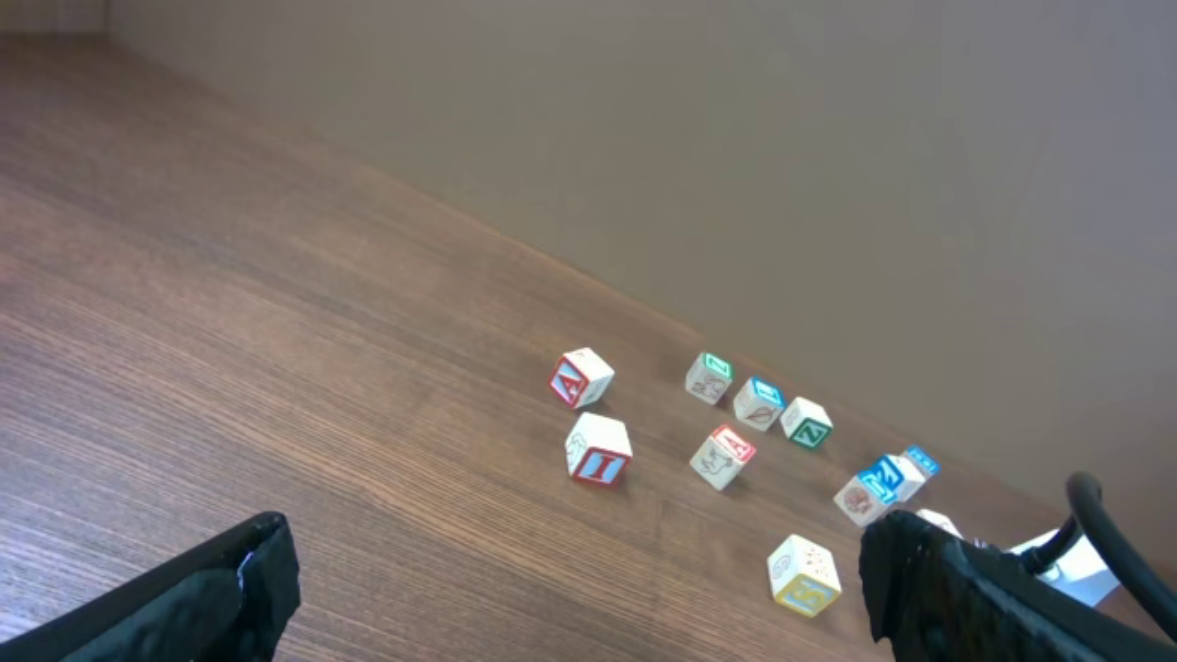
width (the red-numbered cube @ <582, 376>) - 4.1 centimeters.
